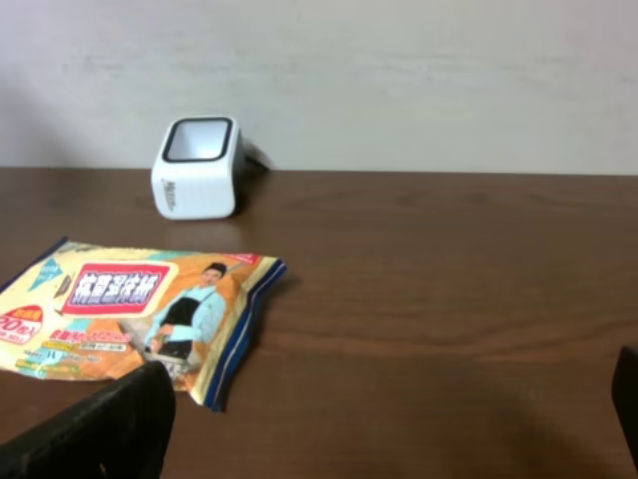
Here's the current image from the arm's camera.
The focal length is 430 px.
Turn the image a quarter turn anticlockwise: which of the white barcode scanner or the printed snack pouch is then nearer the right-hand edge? The printed snack pouch.
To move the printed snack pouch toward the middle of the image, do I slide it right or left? Right.
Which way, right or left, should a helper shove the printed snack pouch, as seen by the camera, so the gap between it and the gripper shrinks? Right.
